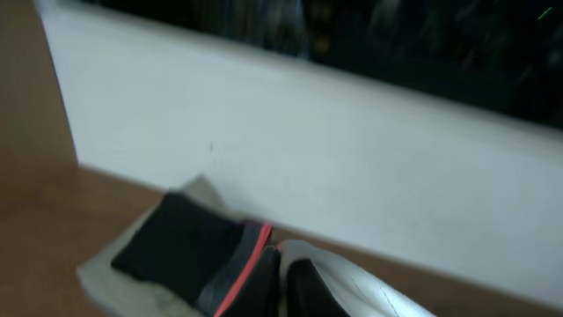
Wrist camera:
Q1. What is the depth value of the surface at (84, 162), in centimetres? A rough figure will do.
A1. About 72cm.

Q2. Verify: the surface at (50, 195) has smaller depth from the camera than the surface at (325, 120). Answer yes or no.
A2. No.

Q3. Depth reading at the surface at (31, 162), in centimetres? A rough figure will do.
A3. About 61cm.

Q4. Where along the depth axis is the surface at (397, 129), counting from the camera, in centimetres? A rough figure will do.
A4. About 52cm.

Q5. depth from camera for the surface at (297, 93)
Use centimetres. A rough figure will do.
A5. About 52cm.

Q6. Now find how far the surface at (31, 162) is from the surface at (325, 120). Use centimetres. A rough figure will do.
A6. About 63cm.

